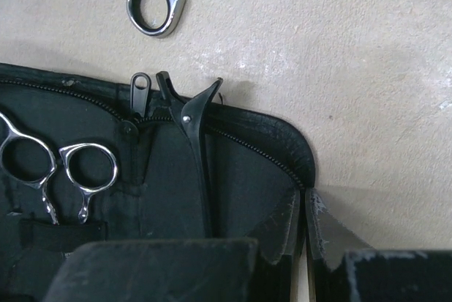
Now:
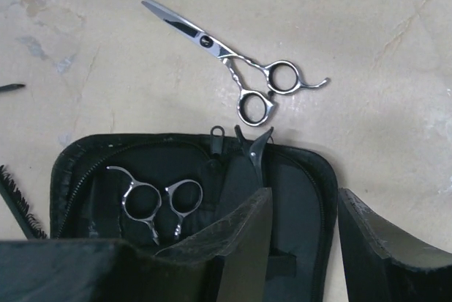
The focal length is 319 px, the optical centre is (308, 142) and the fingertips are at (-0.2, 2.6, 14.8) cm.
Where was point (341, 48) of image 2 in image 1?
out of view
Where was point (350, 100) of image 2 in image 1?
out of view
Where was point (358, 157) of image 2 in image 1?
[315, 67]
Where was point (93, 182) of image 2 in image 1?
out of view
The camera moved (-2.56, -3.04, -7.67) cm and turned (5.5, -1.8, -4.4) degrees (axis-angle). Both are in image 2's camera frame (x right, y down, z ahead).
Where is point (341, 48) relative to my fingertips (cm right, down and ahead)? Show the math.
In image 1: out of view, so can't triangulate
Depth ~ 22.1 cm
Right of the camera = (x - centre x) * depth / focal length = (341 - 308) * 22.1 / 319 = 2.3 cm
Down from the camera = (y - centre y) * depth / focal length = (48 - 142) * 22.1 / 319 = -6.5 cm
Offset = (right, down, depth) - fingertips = (2.3, -6.5, 22.1) - (-0.2, 2.6, 14.8) = (2.5, -9.1, 7.3) cm
Between the fingers? no
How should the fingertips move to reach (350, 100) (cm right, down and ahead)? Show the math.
In image 1: out of view, so can't triangulate
Depth ~ 22.2 cm
Right of the camera = (x - centre x) * depth / focal length = (350 - 308) * 22.2 / 319 = 2.9 cm
Down from the camera = (y - centre y) * depth / focal length = (100 - 142) * 22.2 / 319 = -2.9 cm
Offset = (right, down, depth) - fingertips = (2.9, -2.9, 22.2) - (-0.2, 2.6, 14.8) = (3.1, -5.5, 7.4) cm
Between the fingers? no
